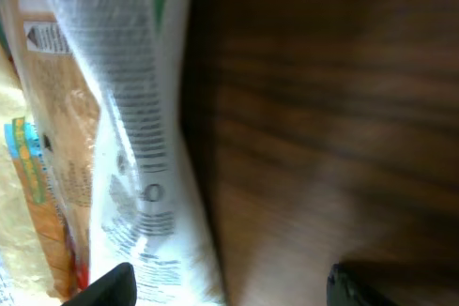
The axial distance from the jaws to the pasta package @ (1, 252) is 52 mm.
In the left-right direction, the pasta package @ (1, 252) is displaced from the claw by 120 mm left.
